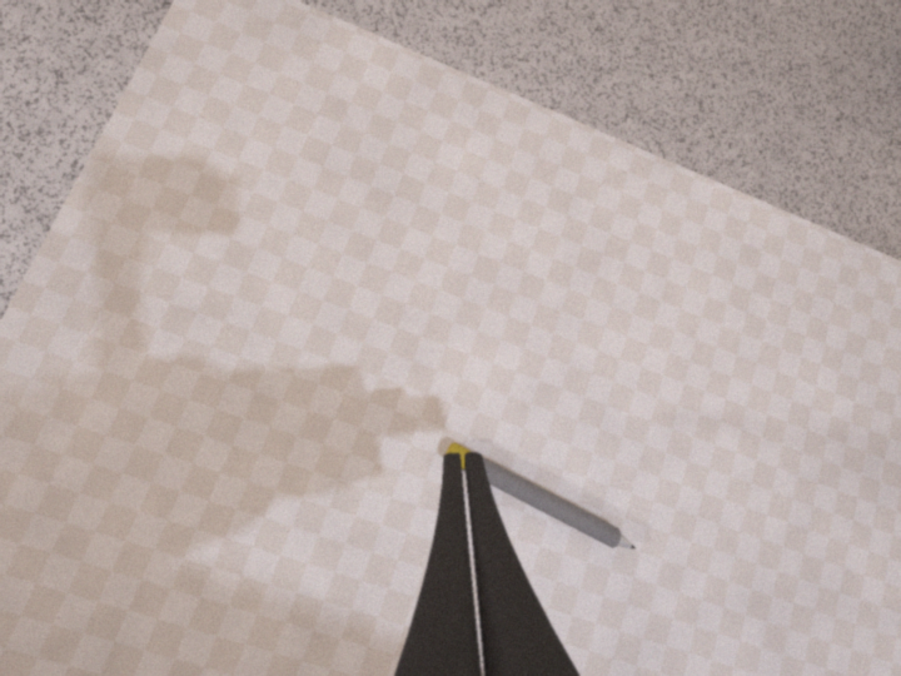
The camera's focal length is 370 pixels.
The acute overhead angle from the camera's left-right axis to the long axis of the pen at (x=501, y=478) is 28 deg.
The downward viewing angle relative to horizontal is 81 deg.
